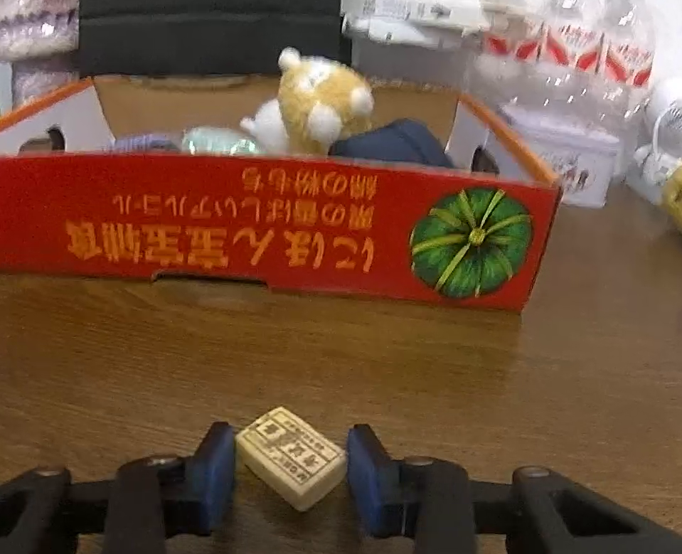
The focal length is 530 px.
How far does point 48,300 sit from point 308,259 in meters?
0.13

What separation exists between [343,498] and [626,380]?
0.509 ft

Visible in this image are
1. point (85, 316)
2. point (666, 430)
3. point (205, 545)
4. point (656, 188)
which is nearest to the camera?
point (205, 545)

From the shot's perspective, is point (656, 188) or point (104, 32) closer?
point (104, 32)

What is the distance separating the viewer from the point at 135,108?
0.42m

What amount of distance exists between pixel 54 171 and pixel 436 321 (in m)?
0.20

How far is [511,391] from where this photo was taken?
0.689 ft

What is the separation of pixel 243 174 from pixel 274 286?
0.195 ft

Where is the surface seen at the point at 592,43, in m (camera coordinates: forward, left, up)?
(0.430, -0.243, 0.224)

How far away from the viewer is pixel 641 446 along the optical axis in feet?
0.60

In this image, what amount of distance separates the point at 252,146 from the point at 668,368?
24.9 cm

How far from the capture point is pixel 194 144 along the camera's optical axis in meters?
0.28

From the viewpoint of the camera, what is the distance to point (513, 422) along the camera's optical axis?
7.66 inches

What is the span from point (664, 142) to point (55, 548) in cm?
56.2

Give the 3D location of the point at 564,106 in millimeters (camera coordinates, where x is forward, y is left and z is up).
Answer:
(462, -218, 166)

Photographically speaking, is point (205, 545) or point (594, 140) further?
point (594, 140)

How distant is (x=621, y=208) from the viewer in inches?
16.91

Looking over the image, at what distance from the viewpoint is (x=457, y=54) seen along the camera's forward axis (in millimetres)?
404

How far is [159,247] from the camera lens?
24.4 cm

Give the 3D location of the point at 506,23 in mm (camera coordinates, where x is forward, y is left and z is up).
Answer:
(363, -132, 197)

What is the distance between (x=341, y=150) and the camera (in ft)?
0.88

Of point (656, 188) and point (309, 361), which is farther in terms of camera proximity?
point (656, 188)

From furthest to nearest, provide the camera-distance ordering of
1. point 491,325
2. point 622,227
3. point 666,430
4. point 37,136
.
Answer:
point 622,227 > point 37,136 > point 491,325 > point 666,430
